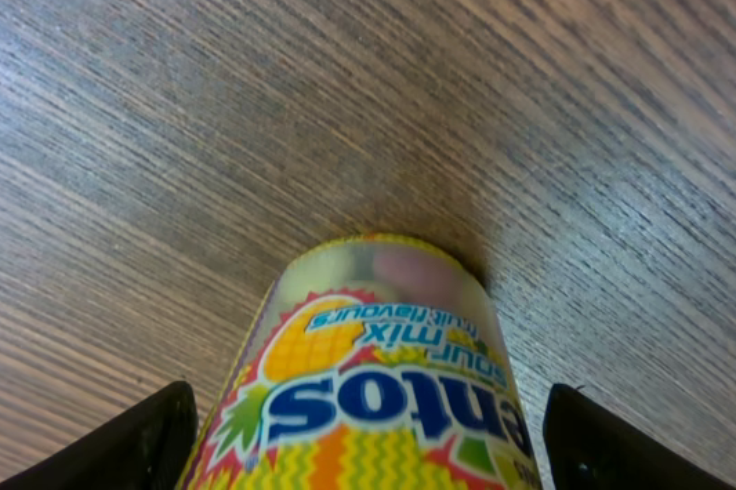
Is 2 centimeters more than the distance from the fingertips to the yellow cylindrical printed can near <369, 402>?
nope
